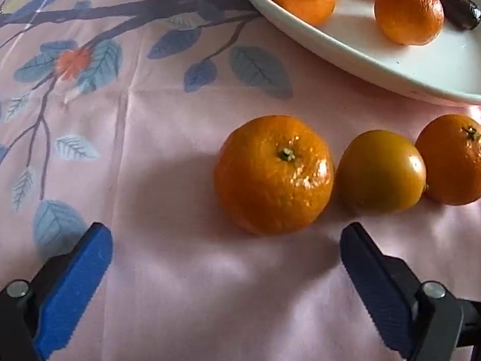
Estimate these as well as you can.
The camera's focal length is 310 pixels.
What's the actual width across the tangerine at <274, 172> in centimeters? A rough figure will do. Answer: roughly 4 cm
